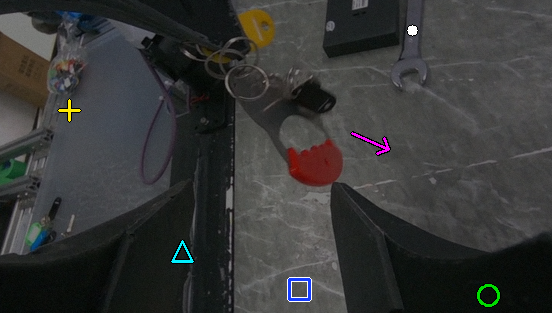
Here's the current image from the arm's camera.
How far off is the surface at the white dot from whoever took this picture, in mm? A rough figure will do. 427mm
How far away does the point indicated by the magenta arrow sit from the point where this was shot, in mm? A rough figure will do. 393mm
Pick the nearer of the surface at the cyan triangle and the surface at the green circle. the surface at the green circle
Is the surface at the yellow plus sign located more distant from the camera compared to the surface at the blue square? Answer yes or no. yes
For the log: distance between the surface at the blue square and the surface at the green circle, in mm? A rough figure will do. 361mm
